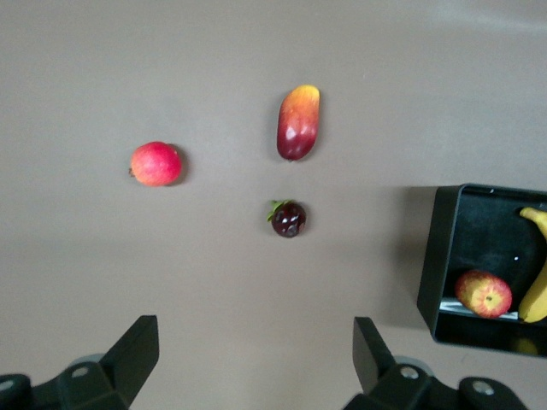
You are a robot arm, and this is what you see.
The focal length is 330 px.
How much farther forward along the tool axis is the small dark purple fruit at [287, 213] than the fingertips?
~375 millimeters

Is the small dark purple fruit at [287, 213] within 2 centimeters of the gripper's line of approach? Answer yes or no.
no

